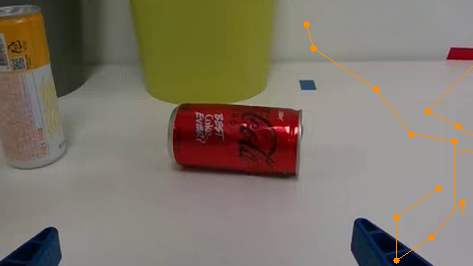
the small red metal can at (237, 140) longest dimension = 0.10 m
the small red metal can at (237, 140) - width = 0.06 m
